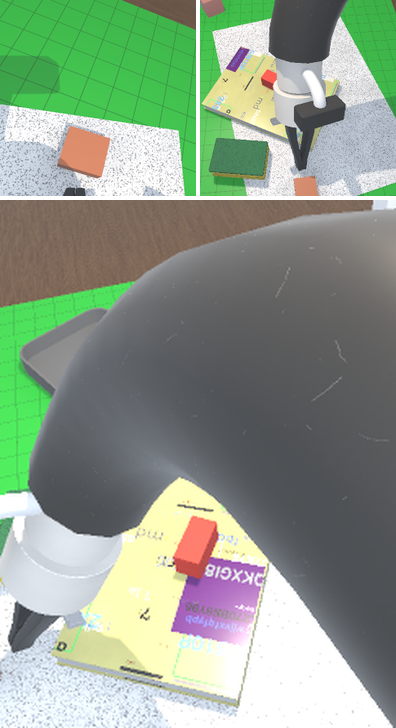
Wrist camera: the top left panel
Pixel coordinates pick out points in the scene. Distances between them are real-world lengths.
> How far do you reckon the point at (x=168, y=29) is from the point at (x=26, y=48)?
177 mm
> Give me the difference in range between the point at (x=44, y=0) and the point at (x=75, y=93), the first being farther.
46 mm
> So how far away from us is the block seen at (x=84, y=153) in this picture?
157 mm
